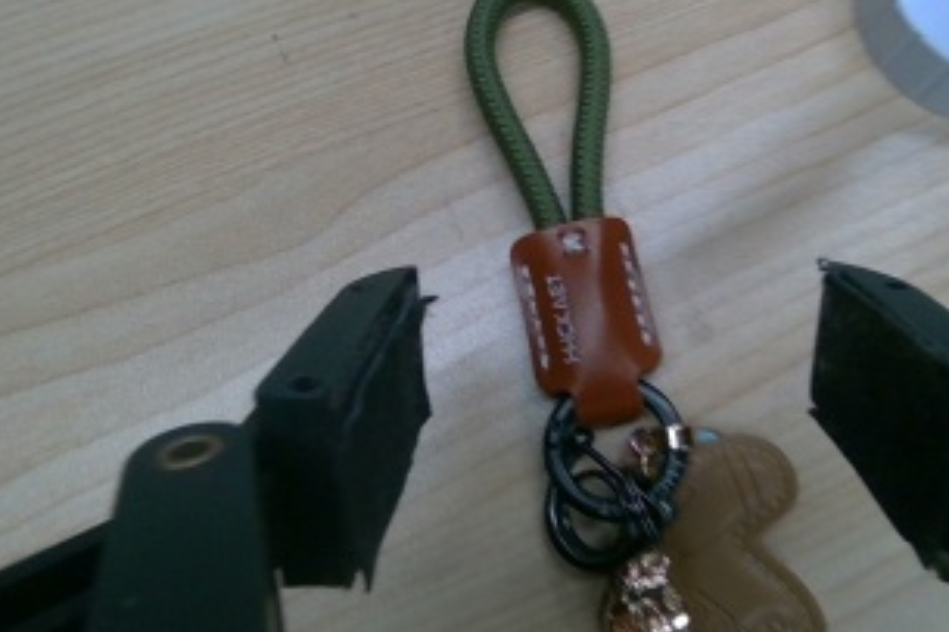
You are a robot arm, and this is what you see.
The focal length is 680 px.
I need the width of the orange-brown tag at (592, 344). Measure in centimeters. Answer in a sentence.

Edge to edge, the orange-brown tag at (592, 344) spans 2.4 centimetres.

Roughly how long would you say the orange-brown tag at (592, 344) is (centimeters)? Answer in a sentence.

At full length, the orange-brown tag at (592, 344) measures close to 4.0 centimetres.

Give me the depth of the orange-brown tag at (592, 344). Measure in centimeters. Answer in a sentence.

The orange-brown tag at (592, 344) is at a depth of 13.1 centimetres.

